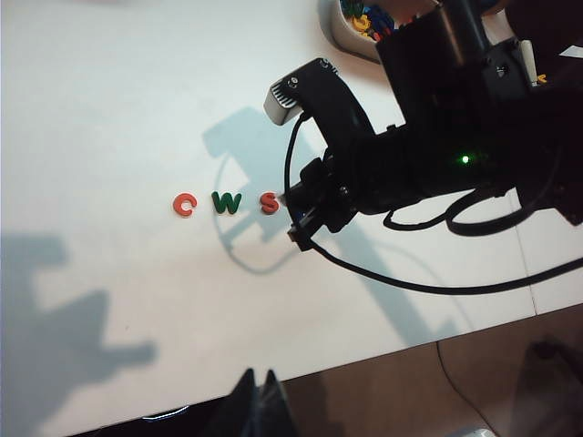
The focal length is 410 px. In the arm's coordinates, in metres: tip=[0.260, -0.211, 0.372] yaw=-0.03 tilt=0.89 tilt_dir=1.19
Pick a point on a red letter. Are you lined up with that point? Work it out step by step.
Red letter: pixel (183, 198)
Going straight down, the gripper lands at: (144, 357)
Offset right in the picture: about 0.016 m
Offset up in the picture: about 0.161 m
Picture right, in the arm's axes = (cos(yaw), sin(yaw)) = (cos(-0.03), sin(-0.03)) = (1.000, -0.030)
Picture up, in the arm's axes = (-sin(yaw), cos(yaw)) = (0.030, 1.000)
Move = offset right * picture right + offset up * picture up = 0.016 * (1.000, -0.030) + 0.161 * (0.030, 1.000) = (0.021, 0.161) m
New position = tip + move = (0.260, -0.211) + (0.021, 0.161) = (0.281, -0.050) m
Distance to move = sqrt(0.021^2 + 0.161^2) = 0.162 m
Lined up (within 0.02 m)? 0.162 >= 0.02, so no
